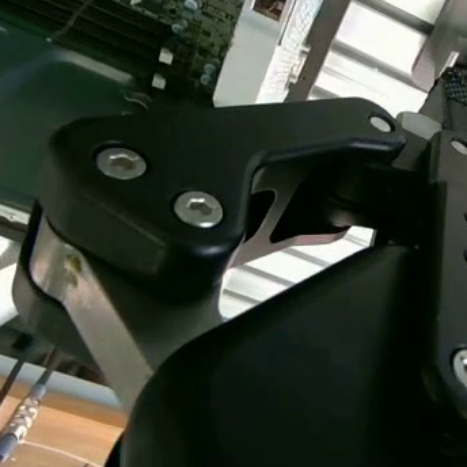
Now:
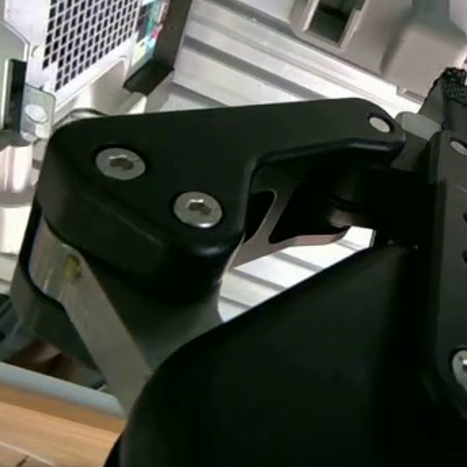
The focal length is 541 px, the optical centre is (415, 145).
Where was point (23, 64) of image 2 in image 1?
hidden
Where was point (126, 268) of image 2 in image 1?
on the gripper
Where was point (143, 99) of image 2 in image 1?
hidden
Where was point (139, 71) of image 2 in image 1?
hidden
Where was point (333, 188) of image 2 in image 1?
on the gripper
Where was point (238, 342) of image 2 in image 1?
on the gripper
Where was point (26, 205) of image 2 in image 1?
hidden
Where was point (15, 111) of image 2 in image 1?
hidden
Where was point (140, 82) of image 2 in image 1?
hidden
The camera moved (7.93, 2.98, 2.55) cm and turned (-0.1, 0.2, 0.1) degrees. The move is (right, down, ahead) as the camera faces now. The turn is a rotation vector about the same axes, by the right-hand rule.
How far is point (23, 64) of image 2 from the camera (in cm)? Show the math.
Match in image 1: hidden, so can't triangulate
Depth by eye ≈ 21.2 cm
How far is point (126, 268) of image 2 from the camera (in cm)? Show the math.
Match in image 1: it moves with the camera, so can't triangulate
Depth by eye ≈ 7.0 cm
